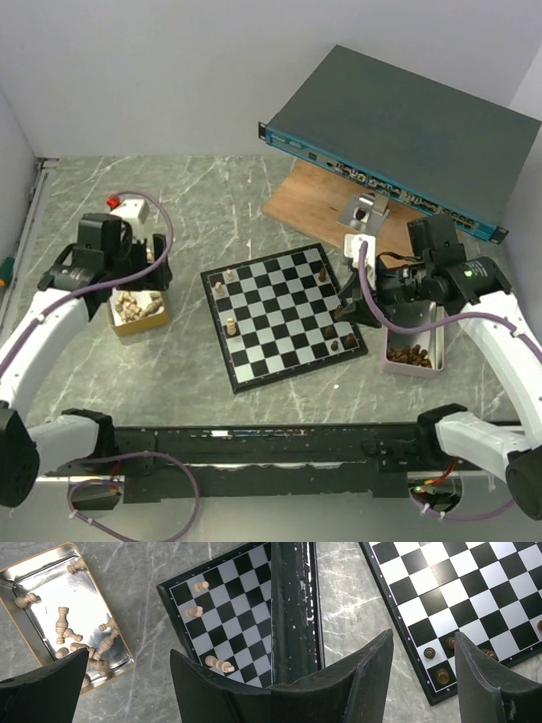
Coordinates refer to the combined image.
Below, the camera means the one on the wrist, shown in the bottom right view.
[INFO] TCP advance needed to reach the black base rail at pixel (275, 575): 182 millimetres
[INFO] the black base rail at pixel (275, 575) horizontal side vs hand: Left
